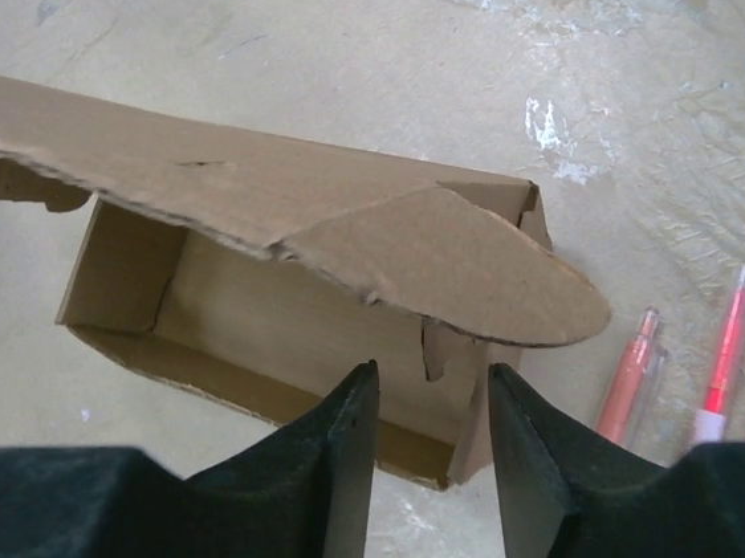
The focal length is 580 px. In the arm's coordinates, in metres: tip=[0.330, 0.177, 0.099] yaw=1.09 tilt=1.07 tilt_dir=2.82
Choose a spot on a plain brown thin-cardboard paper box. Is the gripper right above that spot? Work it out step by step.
Plain brown thin-cardboard paper box: at (284, 277)
Where the gripper would land: (496, 371)
Error right in the image: about -0.097 m
Error up in the image: about 0.043 m
Image right, in the arm's axes = (cos(yaw), sin(yaw)) = (cos(1.09), sin(1.09)) = (0.462, 0.887)
Image up, in the arm's axes = (-sin(yaw), cos(yaw)) = (-0.887, 0.462)
Move = error right * image right + error up * image up = -0.097 * (0.462, 0.887) + 0.043 * (-0.887, 0.462) = (-0.083, -0.066) m
Goal = tip + move = (0.330, 0.177) + (-0.083, -0.066) = (0.247, 0.111) m
Distance to move = sqrt((-0.083)^2 + (-0.066)^2) = 0.106 m
Lined up (within 0.02 m)? 0.106 >= 0.02, so no
